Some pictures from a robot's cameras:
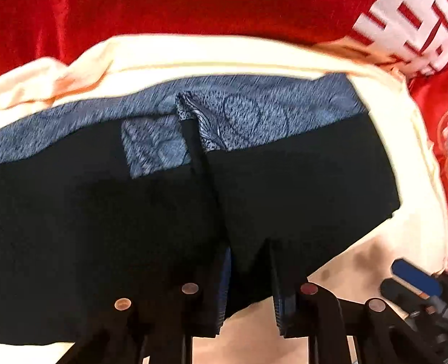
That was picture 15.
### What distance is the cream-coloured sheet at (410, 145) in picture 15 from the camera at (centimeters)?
Approximately 30.3 cm.

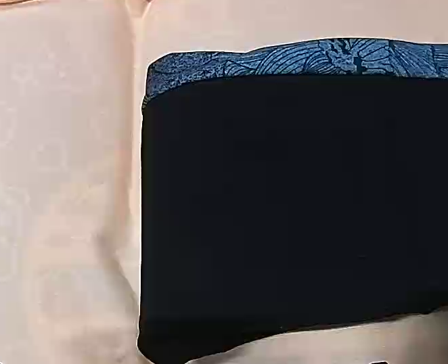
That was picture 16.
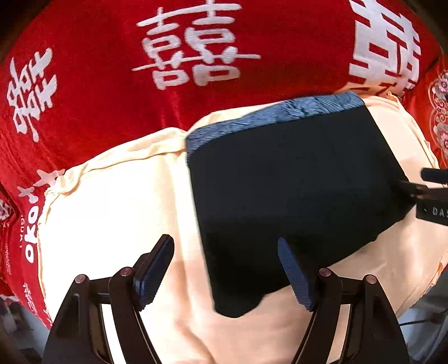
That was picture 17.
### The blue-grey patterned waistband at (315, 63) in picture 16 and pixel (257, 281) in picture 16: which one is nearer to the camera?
It's pixel (257, 281) in picture 16.

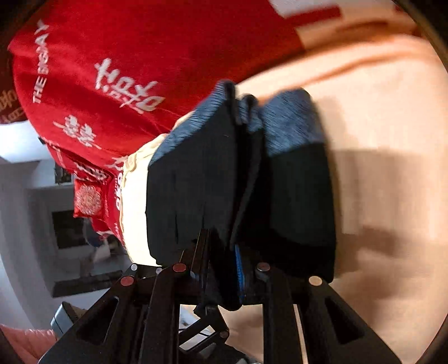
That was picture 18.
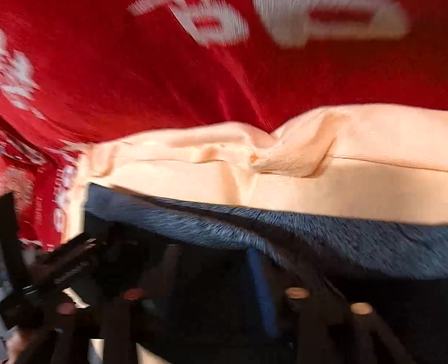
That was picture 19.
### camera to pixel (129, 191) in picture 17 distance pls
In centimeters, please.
Roughly 26.6 cm from the viewpoint.

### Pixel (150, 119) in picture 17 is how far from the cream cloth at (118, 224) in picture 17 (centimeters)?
About 18.5 cm, straight-line.

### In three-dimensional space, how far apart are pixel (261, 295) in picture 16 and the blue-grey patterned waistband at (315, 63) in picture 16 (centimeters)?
Roughly 16.0 cm in a straight line.

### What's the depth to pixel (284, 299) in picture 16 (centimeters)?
I'd estimate 23.3 cm.

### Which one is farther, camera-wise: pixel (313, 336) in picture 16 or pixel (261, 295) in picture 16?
Pixel (313, 336) in picture 16 sits farther back.

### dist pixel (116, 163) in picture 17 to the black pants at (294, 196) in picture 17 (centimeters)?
Looks like 30.5 cm.

